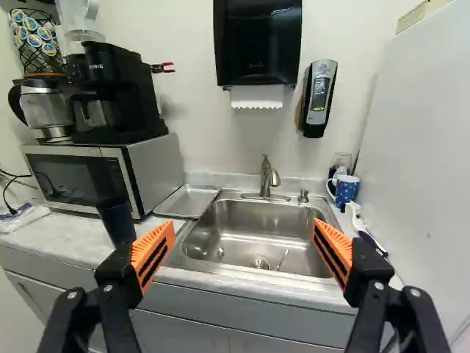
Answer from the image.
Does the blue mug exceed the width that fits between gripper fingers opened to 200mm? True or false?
false
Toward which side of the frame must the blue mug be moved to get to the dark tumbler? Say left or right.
left
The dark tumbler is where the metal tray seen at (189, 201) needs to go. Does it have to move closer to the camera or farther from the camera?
closer
